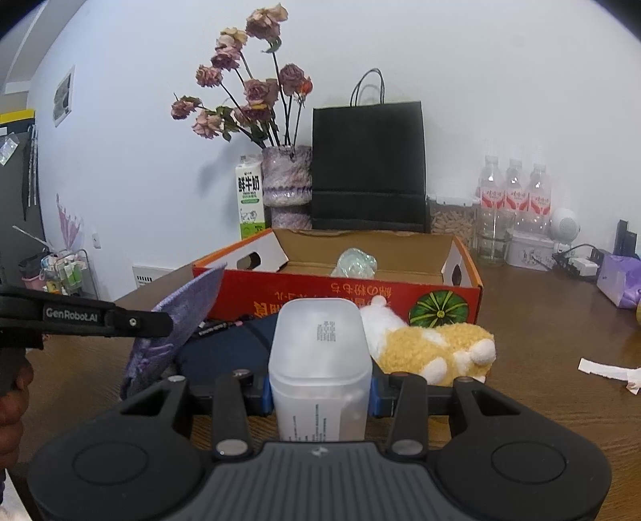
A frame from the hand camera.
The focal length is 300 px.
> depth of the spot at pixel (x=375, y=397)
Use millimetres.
95 millimetres
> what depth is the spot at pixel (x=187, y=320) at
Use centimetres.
22.6 centimetres
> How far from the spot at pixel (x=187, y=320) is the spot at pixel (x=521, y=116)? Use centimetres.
77.9 centimetres
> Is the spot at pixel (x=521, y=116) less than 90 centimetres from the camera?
Yes
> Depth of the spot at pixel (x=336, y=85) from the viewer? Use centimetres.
63.9 centimetres
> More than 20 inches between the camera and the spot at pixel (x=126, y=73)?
Yes
